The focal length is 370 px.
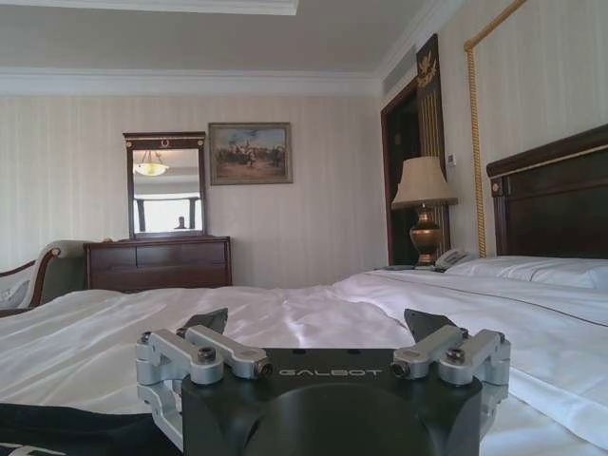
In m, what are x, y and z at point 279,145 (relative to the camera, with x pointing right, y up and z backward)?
(-0.200, 0.831, -3.647)

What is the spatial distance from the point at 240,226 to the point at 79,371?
3.018 meters

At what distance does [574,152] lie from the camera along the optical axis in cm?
152.7

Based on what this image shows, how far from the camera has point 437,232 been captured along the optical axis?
2.430 metres

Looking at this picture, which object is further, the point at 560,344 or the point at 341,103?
the point at 341,103

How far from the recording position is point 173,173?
136.40 inches

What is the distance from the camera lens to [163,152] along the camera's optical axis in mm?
3455

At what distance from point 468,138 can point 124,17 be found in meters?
2.536

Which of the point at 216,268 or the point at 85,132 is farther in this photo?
the point at 85,132

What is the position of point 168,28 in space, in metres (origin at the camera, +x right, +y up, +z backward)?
(-1.005, 1.550, -2.820)

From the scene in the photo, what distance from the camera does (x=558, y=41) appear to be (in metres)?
1.652

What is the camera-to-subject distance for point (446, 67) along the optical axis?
8.421ft

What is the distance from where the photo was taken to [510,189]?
1.934 meters

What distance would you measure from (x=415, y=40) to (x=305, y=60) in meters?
1.004

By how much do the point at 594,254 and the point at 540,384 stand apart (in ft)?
4.613

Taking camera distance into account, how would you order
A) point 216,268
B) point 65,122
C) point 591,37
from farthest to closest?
point 65,122, point 216,268, point 591,37

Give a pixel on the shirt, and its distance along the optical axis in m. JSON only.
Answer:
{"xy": [57, 427], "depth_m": 0.366}

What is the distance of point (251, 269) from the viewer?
356.6 centimetres
